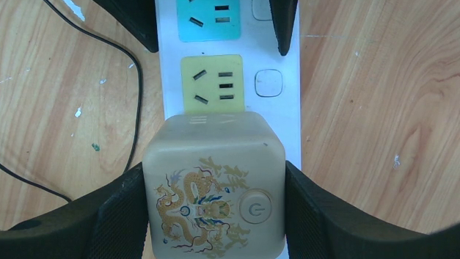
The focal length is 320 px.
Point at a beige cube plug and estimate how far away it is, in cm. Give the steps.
Location: (213, 155)
Edge pixels: (146, 193), (283, 185)
Apparent size = √((283 - 146)² + (193 - 185)²) = 137 px
Real size ≈ 5.4 cm
Distance from the camera = focal length × real size / apparent size = 320 × 5.4 / 137 = 12.6 cm
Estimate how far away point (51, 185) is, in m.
0.21
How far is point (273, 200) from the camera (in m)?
0.12
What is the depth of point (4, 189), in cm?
21.2
